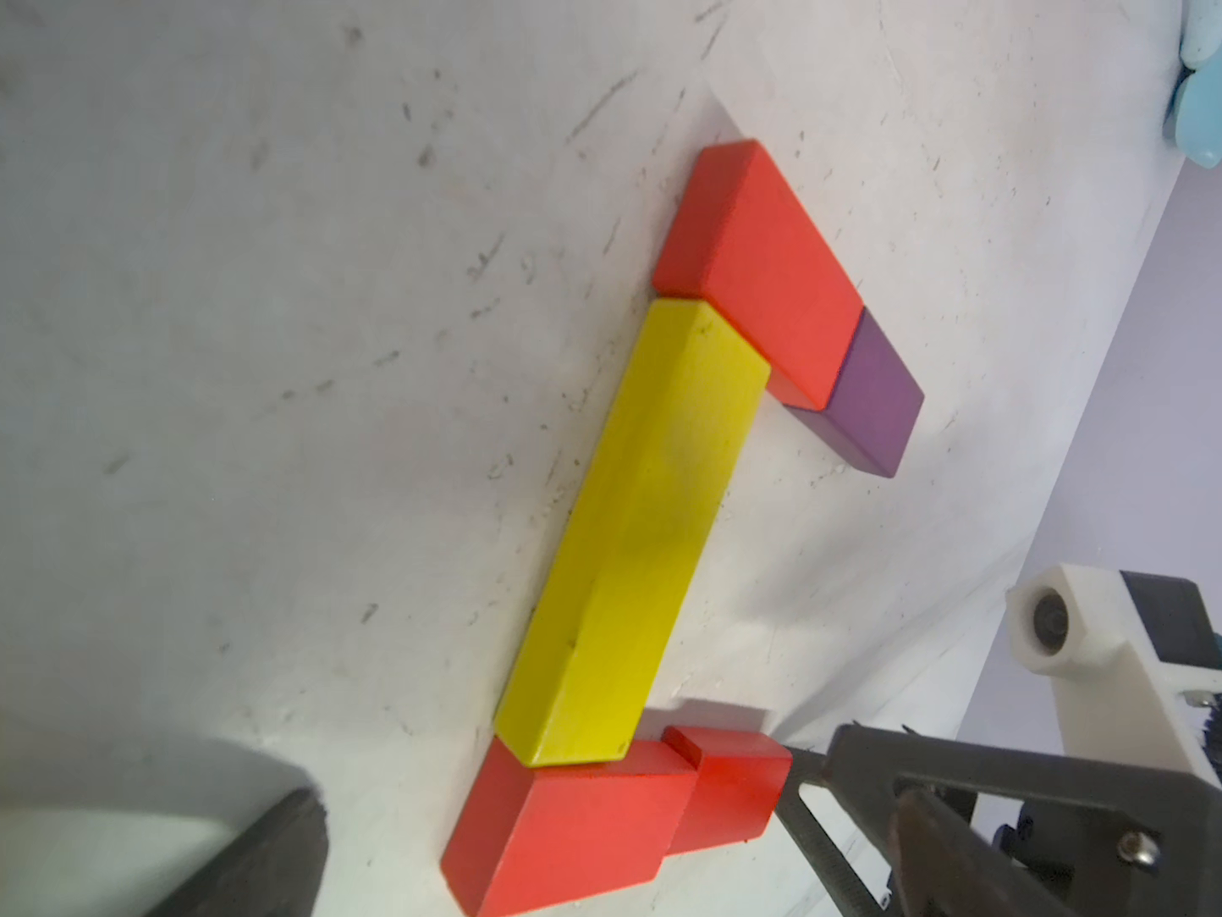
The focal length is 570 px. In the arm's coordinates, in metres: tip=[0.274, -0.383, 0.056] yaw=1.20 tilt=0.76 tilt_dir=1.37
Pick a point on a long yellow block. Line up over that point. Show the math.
Long yellow block: at (625, 536)
Where the gripper would land: (539, 750)
Error right in the picture ≈ 0.020 m
Error up in the picture ≈ 0.037 m
Picture right, in the arm's axes = (cos(yaw), sin(yaw)) = (cos(1.20), sin(1.20)) = (0.362, 0.932)
Picture up, in the arm's axes = (-sin(yaw), cos(yaw)) = (-0.932, 0.362)
Move = error right * picture right + error up * picture up = 0.020 * (0.362, 0.932) + 0.037 * (-0.932, 0.362) = (-0.027, 0.032) m
Target = tip + move = (0.274, -0.383) + (-0.027, 0.032) = (0.247, -0.351) m
Length of the move = sqrt((-0.027)^2 + 0.032^2) = 0.042 m
Already lined up (within 0.02 m)? 0.042 >= 0.02, so no
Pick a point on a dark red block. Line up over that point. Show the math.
Dark red block: at (731, 792)
Where the gripper would land: (539, 750)
Error right in the picture ≈ 0.066 m
Error up in the picture ≈ -0.056 m
Picture right, in the arm's axes = (cos(yaw), sin(yaw)) = (cos(1.20), sin(1.20)) = (0.362, 0.932)
Picture up, in the arm's axes = (-sin(yaw), cos(yaw)) = (-0.932, 0.362)
Move = error right * picture right + error up * picture up = 0.066 * (0.362, 0.932) + (-0.056) * (-0.932, 0.362) = (0.076, 0.041) m
Target = tip + move = (0.274, -0.383) + (0.076, 0.041) = (0.350, -0.342) m
Length of the move = sqrt(0.076^2 + 0.041^2) = 0.086 m
Already lined up (within 0.02 m)? 0.086 >= 0.02, so no
